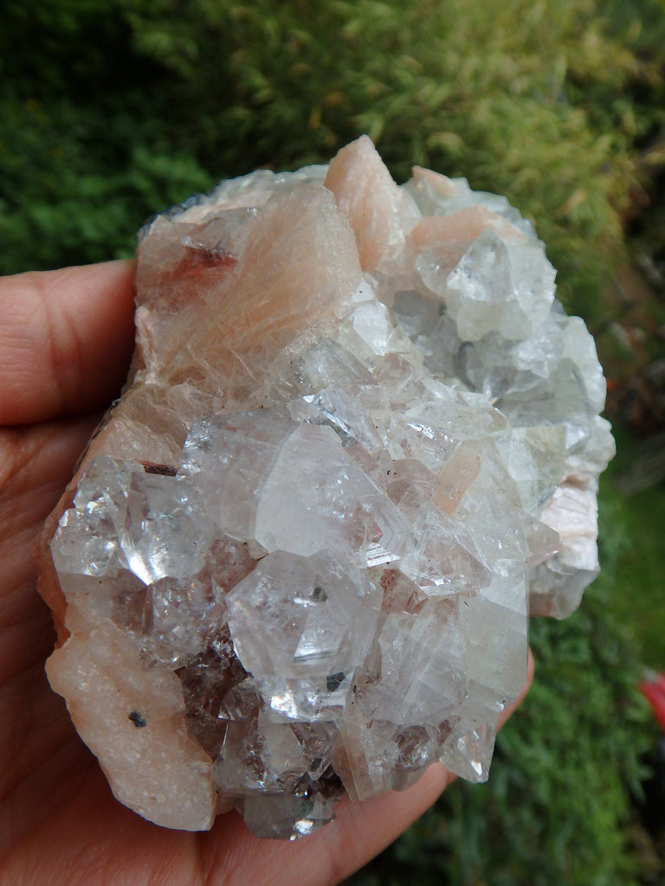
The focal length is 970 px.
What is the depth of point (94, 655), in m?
0.115
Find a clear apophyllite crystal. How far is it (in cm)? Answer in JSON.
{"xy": [325, 493], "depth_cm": 11.4}
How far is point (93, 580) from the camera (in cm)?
11.5
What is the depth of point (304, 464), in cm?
11.4
